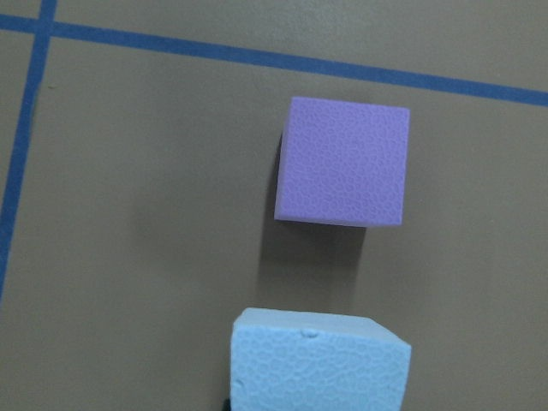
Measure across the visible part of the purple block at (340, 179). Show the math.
Actual size ≈ 6.3 cm
Opposite edges: (337, 224), (348, 102)
Size in pixels = √((348 − 337)² + (224 − 102)²) = 122 px
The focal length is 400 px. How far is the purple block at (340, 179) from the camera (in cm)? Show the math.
Depth = focal length × actual size / size in pixels = 400 × 6.3 / 122 = 20.7 cm
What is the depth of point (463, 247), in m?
0.264
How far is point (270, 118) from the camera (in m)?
0.262
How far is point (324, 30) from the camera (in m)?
0.269
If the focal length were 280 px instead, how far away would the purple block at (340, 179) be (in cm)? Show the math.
Depth = focal length × actual size / size in pixels = 280 × 6.3 / 122 = 14.5 cm
